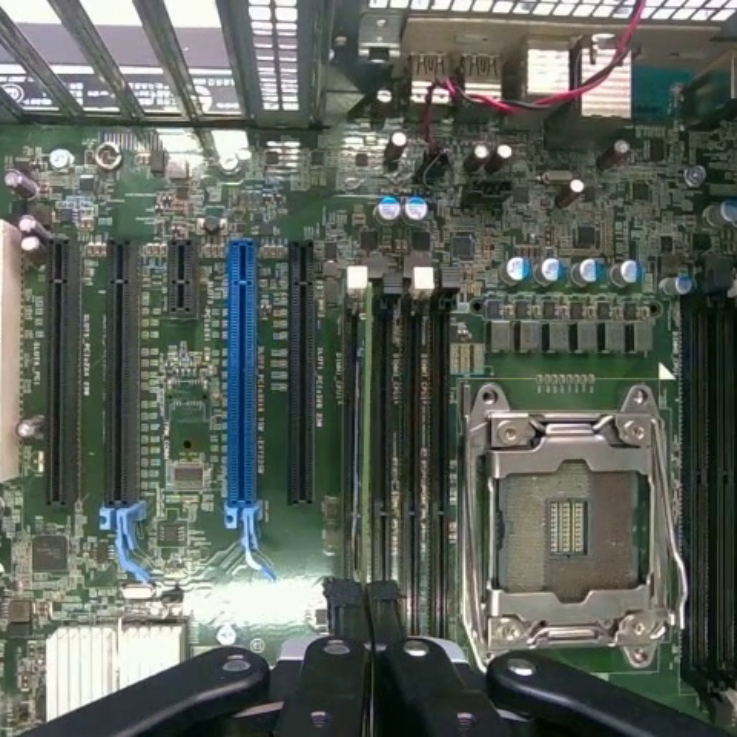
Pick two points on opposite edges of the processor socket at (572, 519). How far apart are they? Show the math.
Actual size ≈ 8.3 cm
Opposite edges: (571, 644), (574, 411)
Size in pixels = √((574 - 571)² + (644 - 411)²) = 233 px
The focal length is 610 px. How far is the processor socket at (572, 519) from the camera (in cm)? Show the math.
Depth = focal length × actual size / size in pixels = 610 × 8.3 / 233 = 21.7 cm
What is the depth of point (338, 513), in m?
0.214
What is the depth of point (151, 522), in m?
0.211
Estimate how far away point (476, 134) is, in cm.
21.8
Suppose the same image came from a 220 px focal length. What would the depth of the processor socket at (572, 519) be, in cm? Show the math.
Depth = focal length × actual size / size in pixels = 220 × 8.3 / 233 = 7.8 cm
